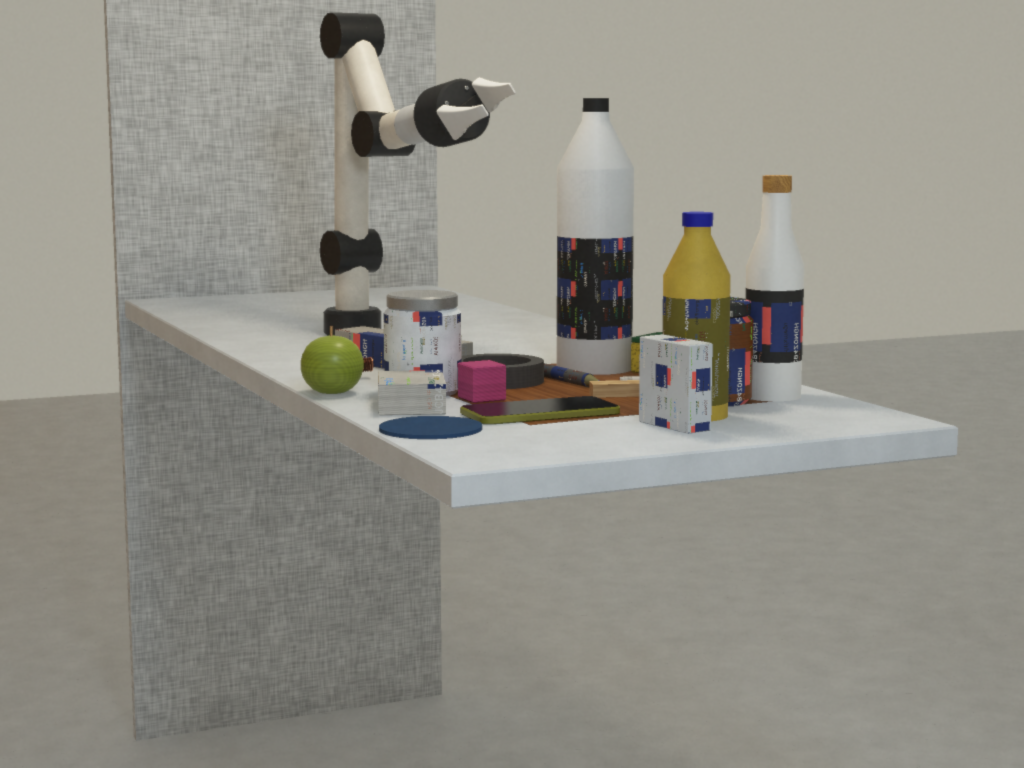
Along the camera's viewing axis, the jar at (x=423, y=333) is 1.76 metres out.
The camera sees the block at (x=614, y=388) at a depth of 1.78 metres.
A string stretched from the box at (x=411, y=392) to the block at (x=614, y=388) would measure 0.23 metres.
In the real scene, the jar at (x=423, y=333) and the spot at pixel (x=402, y=101) are separated by 1.13 metres, point to point.
Measured point to point, the spot at pixel (x=749, y=280) and the spot at pixel (x=745, y=360) are 0.09 metres apart.
The camera is separated from the box at (x=411, y=392) by 1.68 metres.
From the spot at pixel (x=335, y=310) to the spot at pixel (x=296, y=346) it is 0.11 metres.
